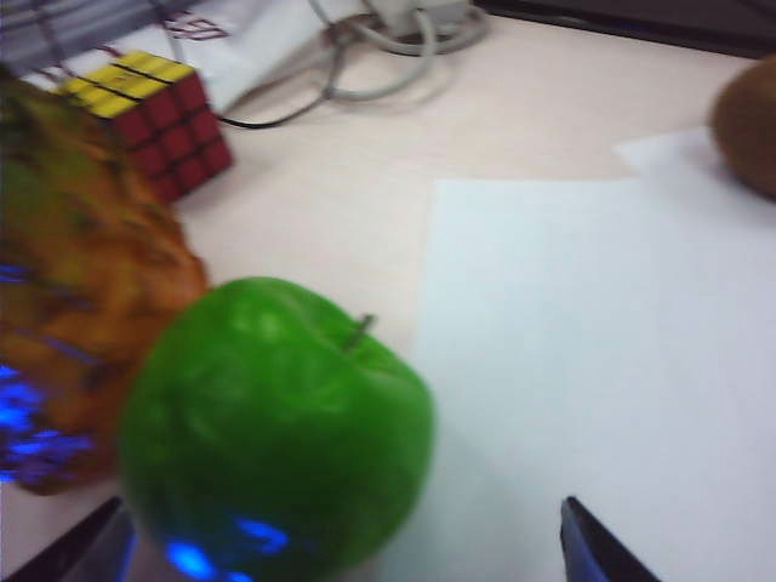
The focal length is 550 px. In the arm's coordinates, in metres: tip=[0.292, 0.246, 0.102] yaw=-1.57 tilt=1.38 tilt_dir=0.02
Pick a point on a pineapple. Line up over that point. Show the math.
Pineapple: at (98, 267)
Where the gripper would land: below the picture
Error right in the picture: about -0.064 m
Error up in the picture: about 0.058 m
Picture right, in the arm's axes = (cos(yaw), sin(yaw)) = (cos(-1.57), sin(-1.57)) = (0.001, -1.000)
Picture up, in the arm's axes = (-sin(yaw), cos(yaw)) = (1.000, 0.001)
Move = error right * picture right + error up * picture up = -0.064 * (0.001, -1.000) + 0.058 * (1.000, 0.001) = (0.058, 0.064) m
Goal = tip + move = (0.292, 0.246) + (0.058, 0.064) = (0.350, 0.310) m
Length of the move = sqrt(0.058^2 + 0.064^2) = 0.086 m
Already lined up (within 0.02 m)? 0.086 >= 0.02, so no
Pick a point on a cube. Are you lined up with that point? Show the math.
Cube: at (149, 96)
Where the gripper would land: below the picture
Error right in the picture: about -0.118 m
Error up in the picture: about 0.220 m
Picture right, in the arm's axes = (cos(yaw), sin(yaw)) = (cos(-1.57), sin(-1.57)) = (0.001, -1.000)
Picture up, in the arm's axes = (-sin(yaw), cos(yaw)) = (1.000, 0.001)
Move = error right * picture right + error up * picture up = -0.118 * (0.001, -1.000) + 0.220 * (1.000, 0.001) = (0.220, 0.118) m
Goal = tip + move = (0.292, 0.246) + (0.220, 0.118) = (0.512, 0.364) m
Length of the move = sqrt(0.220^2 + 0.118^2) = 0.250 m
Lined up (within 0.02 m)? 0.250 >= 0.02, so no
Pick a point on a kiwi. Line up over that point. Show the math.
Kiwi: at (745, 108)
Where the gripper would land: below the picture
Error right in the picture: about 0.157 m
Error up in the picture: about 0.191 m
Picture right, in the arm's axes = (cos(yaw), sin(yaw)) = (cos(-1.57), sin(-1.57)) = (0.001, -1.000)
Picture up, in the arm's axes = (-sin(yaw), cos(yaw)) = (1.000, 0.001)
Move = error right * picture right + error up * picture up = 0.157 * (0.001, -1.000) + 0.191 * (1.000, 0.001) = (0.191, -0.157) m
Goal = tip + move = (0.292, 0.246) + (0.191, -0.157) = (0.483, 0.089) m
Length of the move = sqrt(0.191^2 + (-0.157)^2) = 0.247 m
Already lined up (within 0.02 m)? 0.247 >= 0.02, so no
